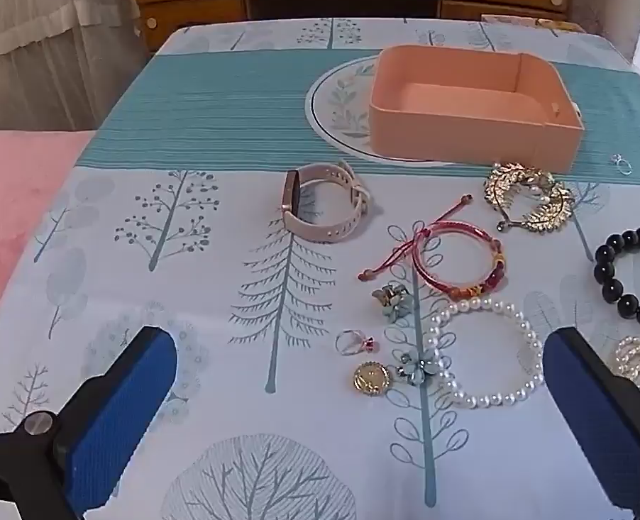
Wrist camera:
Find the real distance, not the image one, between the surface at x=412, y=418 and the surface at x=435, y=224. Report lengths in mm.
About 134 mm.
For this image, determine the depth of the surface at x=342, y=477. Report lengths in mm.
About 201 mm.
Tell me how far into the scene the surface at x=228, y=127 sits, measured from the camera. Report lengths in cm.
About 39 cm.
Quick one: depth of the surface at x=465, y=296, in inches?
About 10 in.
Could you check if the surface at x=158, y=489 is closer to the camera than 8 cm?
No.
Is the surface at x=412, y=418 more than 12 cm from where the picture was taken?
Yes.
